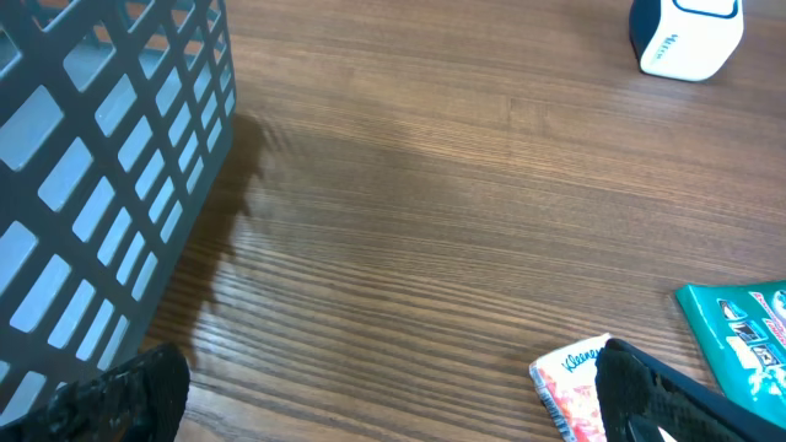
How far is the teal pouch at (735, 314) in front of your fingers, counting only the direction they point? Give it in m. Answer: Something like 0.152 metres.
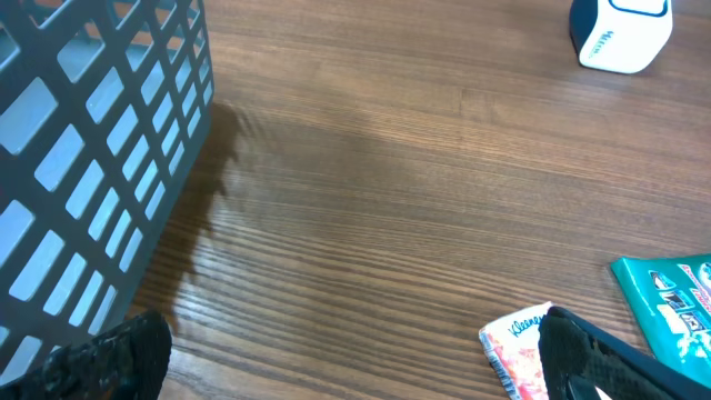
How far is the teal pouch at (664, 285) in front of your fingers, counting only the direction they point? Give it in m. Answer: Something like 0.152 metres.
